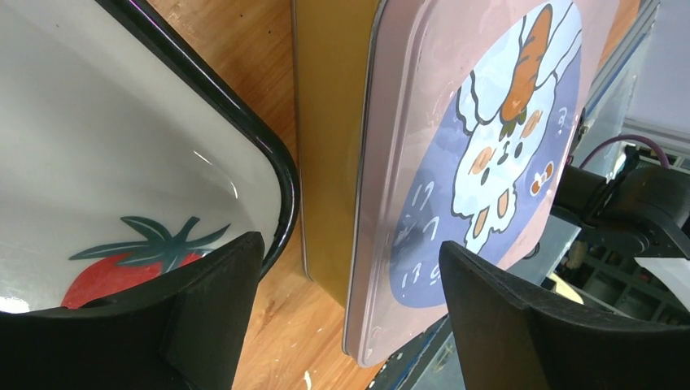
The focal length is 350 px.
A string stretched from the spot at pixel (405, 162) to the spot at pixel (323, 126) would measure 43 millimeters.
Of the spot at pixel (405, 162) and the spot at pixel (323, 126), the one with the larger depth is the spot at pixel (323, 126).
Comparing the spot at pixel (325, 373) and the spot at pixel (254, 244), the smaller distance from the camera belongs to the spot at pixel (254, 244).
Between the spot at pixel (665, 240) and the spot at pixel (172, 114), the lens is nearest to the spot at pixel (172, 114).
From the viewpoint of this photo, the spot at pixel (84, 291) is 123 millimeters away.
